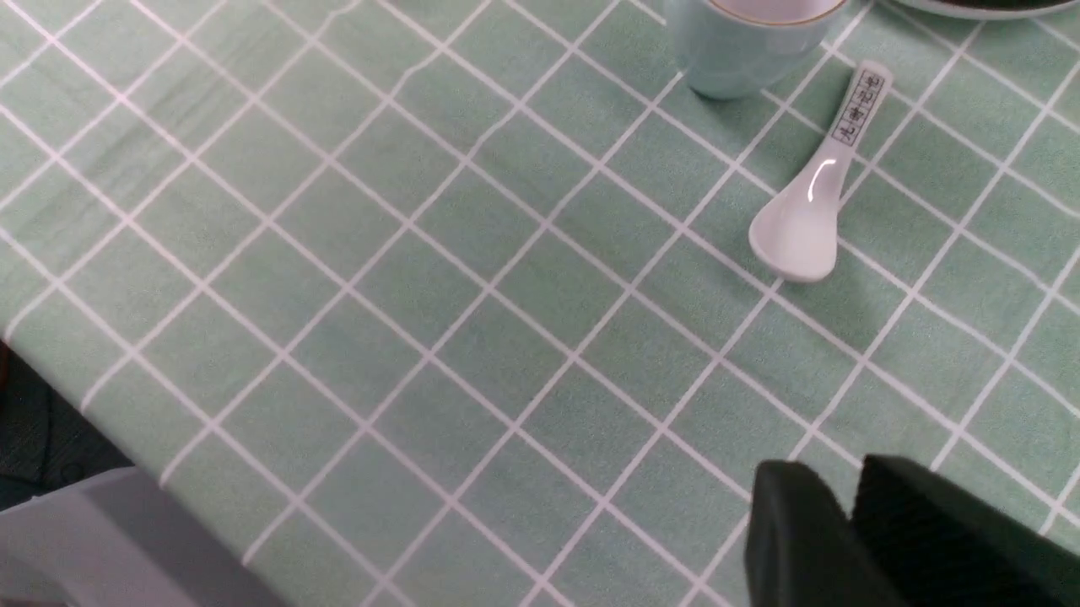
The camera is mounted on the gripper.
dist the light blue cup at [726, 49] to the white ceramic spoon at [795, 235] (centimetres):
8.2
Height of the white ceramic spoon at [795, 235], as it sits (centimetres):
2.8
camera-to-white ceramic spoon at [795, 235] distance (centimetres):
32.5
